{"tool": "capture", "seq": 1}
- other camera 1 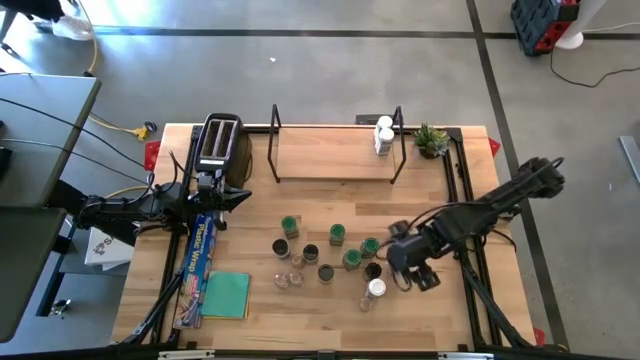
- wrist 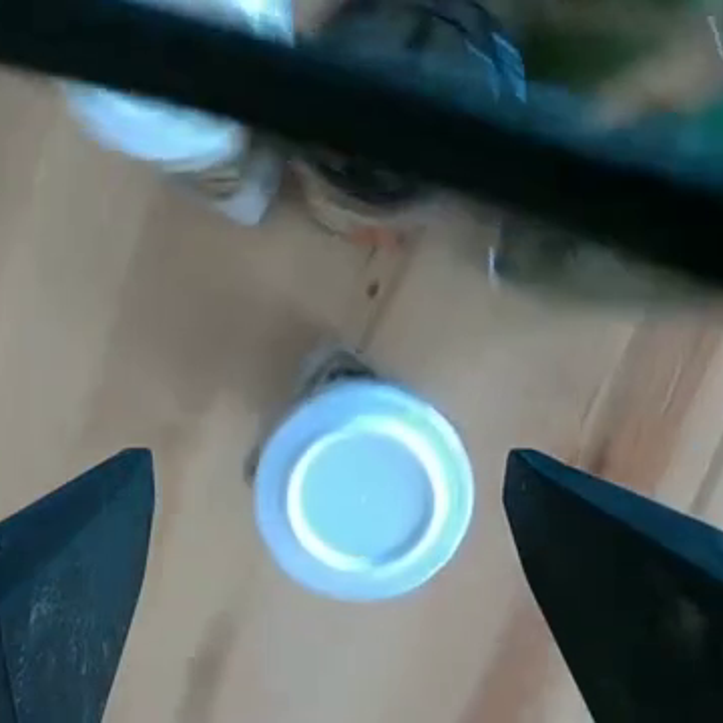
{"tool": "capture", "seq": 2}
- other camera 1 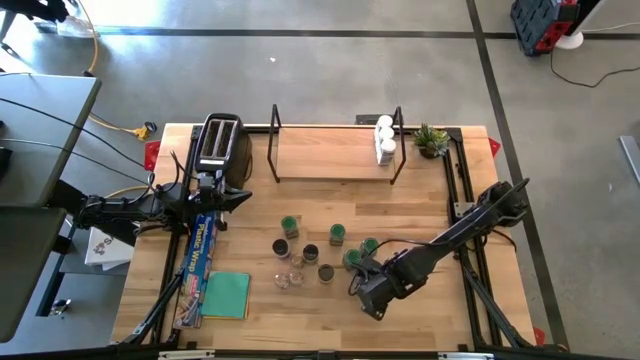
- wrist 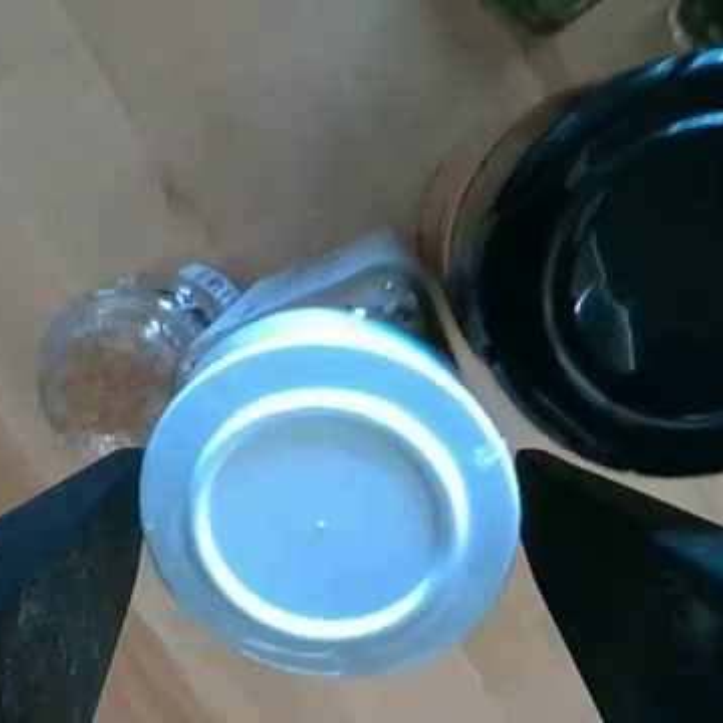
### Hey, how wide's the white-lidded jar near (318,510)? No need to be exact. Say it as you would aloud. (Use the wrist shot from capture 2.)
five centimetres

